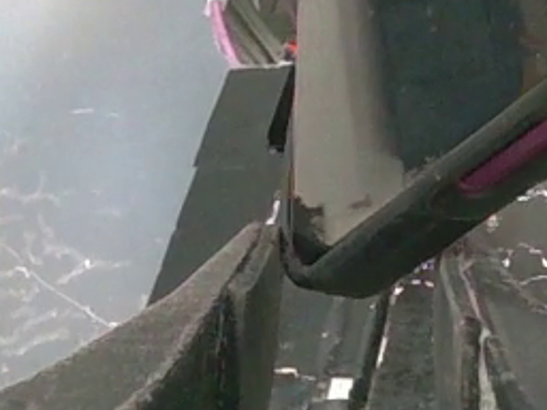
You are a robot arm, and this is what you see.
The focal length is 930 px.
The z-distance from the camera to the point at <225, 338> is 11 centimeters.
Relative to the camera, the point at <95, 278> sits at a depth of 49 centimeters.
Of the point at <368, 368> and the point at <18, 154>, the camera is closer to the point at <368, 368>.
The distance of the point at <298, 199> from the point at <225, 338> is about 4 centimeters.
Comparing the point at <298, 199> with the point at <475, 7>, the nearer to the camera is the point at <475, 7>.
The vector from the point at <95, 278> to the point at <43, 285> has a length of 3 centimeters.
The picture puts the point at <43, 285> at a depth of 50 centimeters.
